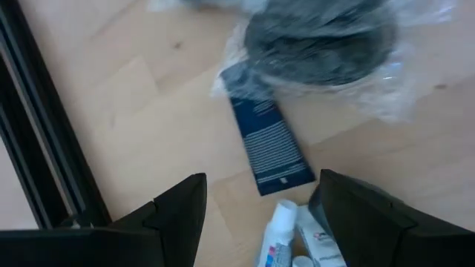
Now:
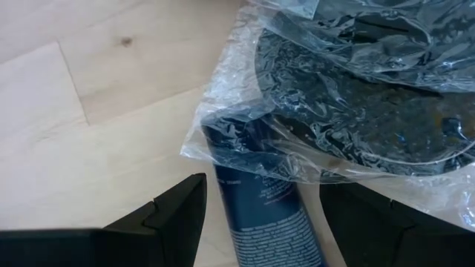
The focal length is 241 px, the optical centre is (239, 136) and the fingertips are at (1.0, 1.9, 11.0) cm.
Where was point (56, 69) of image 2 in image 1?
[141, 68]
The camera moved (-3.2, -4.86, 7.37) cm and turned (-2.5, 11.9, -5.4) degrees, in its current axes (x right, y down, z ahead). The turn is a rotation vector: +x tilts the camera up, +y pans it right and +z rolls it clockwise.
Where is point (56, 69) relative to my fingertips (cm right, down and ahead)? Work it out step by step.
Same point in image 1: (141, 68)
Lens distortion: small
Without the rotation = (141, 68) rotated by (2.5, -11.9, 5.4) degrees = (83, 35)
Parallax in y = 35 - 69 = -34 px
Pixels from centre = 35 - 136 = -101 px
Depth = (focal length · move down - pixels from centre · move ahead) / parallax = (241 · (-4.86) - (-101) · 7.37) / (-34) = (-1171.26 - (-744.37)) / (-34) = -426.89 / (-34) = 12.6 cm
Right of the camera = (x - centre x) · depth / focal length = (56 - 239) · 12.6 / 241 = -9.6 cm
Down from the camera = (y - centre y) · depth / focal length = (69 - 136) · 12.6 / 241 = -3.5 cm
From the fingertips = (right, down, depth) - fingertips = (-9.6, -3.5, 12.6) - (1.0, 1.9, 11.0) = (-10.6, -5.4, 1.6) cm
Is that point where the fingertips would close? no
